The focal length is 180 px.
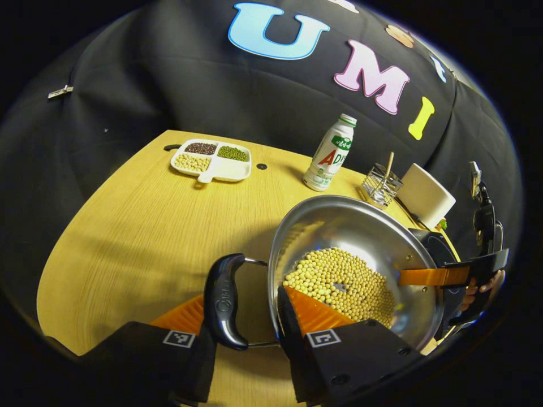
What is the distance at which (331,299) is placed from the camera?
18.8cm

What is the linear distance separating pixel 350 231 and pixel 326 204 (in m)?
0.081

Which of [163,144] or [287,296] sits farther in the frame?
[163,144]

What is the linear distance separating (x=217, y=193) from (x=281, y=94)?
0.452 meters

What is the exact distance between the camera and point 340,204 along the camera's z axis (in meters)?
0.237

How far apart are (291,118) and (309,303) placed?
608mm

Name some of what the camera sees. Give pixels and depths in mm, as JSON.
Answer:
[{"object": "steel pot", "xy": [357, 265], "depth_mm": 247}, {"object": "wooden worktop", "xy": [142, 226], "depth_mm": 182}, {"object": "black side handle", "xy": [222, 301], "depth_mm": 92}]

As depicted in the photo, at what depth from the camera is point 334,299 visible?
18.9cm

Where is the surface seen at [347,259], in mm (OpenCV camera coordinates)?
(119, 95, 251)

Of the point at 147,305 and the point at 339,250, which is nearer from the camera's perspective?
the point at 147,305

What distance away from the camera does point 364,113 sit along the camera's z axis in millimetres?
566

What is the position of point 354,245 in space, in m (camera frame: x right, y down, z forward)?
(0.139, 0.075, 0.268)

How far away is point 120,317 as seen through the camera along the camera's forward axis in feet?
0.292

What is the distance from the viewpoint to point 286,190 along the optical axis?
365 mm

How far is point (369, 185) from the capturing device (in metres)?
0.464

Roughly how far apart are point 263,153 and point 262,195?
0.217 metres

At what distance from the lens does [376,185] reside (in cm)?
44.0

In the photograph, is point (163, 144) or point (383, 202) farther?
point (383, 202)
